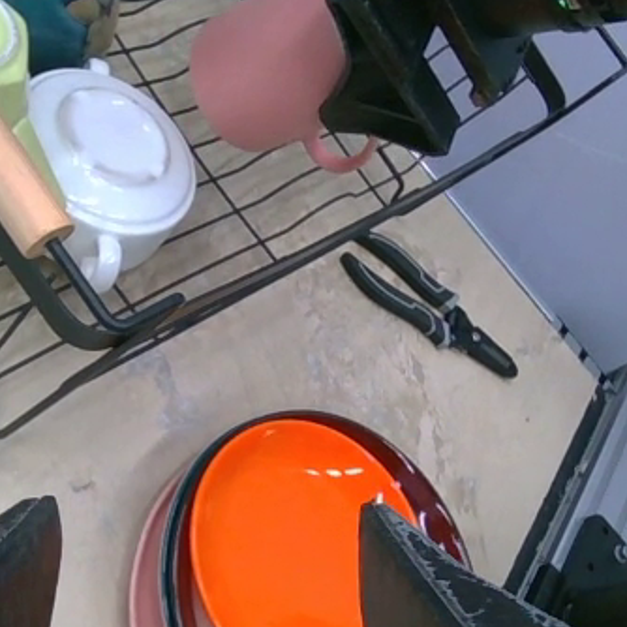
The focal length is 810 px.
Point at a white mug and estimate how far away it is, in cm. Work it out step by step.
Location: (117, 152)
Opposite edges: (89, 64), (146, 260)
Apparent span = sqrt((146 - 89)^2 + (260 - 64)^2) = 204 px
Physical span ≈ 11.4 cm
Depth = focal length * physical span / apparent span = 810 * 11.4 / 204 = 45.3 cm
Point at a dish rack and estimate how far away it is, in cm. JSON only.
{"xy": [0, 316], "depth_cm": 43.1}
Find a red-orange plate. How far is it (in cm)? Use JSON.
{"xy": [288, 485], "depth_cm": 45.0}
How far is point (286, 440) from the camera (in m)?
0.452
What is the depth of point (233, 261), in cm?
54.3
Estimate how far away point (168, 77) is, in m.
0.573
